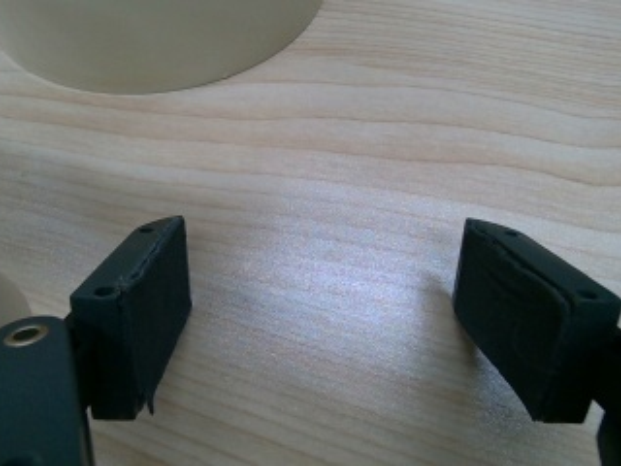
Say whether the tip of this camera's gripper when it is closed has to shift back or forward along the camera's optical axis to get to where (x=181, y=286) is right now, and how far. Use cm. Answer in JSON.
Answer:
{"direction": "back", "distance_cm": 2.5}

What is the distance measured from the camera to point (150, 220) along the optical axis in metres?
0.114

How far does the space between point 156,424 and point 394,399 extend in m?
0.053

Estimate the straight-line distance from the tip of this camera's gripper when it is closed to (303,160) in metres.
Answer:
0.032

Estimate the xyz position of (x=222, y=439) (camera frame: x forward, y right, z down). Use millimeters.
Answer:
(89, -19, 44)

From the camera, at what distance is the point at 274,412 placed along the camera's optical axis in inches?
3.64

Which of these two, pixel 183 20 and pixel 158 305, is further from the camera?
pixel 183 20

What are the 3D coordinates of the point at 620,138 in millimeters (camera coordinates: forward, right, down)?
(137, 97, -30)

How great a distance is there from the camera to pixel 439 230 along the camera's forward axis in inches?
4.61

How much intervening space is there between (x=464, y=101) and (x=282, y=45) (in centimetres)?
6.5

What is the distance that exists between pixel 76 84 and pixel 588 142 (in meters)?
0.165

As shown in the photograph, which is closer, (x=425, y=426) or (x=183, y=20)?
(x=425, y=426)

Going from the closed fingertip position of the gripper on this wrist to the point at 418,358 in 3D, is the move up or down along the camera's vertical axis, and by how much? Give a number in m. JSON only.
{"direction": "down", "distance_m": 0.023}

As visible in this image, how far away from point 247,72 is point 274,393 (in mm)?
104

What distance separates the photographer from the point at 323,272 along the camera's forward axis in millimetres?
109

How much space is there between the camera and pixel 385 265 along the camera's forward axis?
111mm

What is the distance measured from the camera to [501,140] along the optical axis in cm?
13.4

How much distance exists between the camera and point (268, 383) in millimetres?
95

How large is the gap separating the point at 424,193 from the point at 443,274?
0.025m

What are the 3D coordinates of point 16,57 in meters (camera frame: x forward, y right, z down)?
(0.139, -0.101, -0.060)

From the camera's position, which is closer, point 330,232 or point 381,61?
point 330,232

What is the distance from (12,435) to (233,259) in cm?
6.9

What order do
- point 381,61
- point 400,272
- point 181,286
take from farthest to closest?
point 381,61 → point 400,272 → point 181,286

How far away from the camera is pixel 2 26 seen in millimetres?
132

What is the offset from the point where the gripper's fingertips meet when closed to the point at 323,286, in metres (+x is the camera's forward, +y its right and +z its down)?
(-0.005, 0.000, 0.007)

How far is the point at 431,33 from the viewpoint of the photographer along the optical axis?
0.517 ft

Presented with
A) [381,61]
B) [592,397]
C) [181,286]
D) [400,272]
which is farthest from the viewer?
[381,61]
